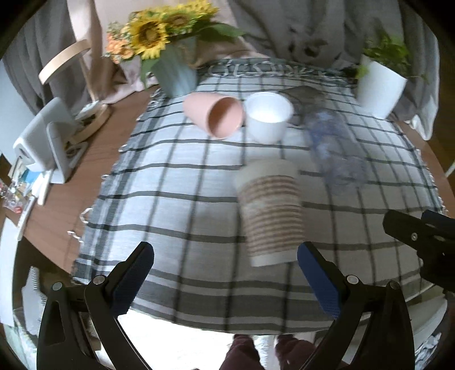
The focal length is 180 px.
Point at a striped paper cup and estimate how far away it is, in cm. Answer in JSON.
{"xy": [270, 211], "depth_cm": 14.8}
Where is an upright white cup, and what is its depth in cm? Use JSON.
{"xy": [268, 116], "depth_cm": 22.5}
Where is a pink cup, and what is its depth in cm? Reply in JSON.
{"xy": [216, 113], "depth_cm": 27.5}
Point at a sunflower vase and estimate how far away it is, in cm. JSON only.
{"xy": [176, 71], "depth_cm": 33.2}
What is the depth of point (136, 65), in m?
0.428
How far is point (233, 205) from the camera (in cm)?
21.3
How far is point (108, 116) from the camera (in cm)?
42.0
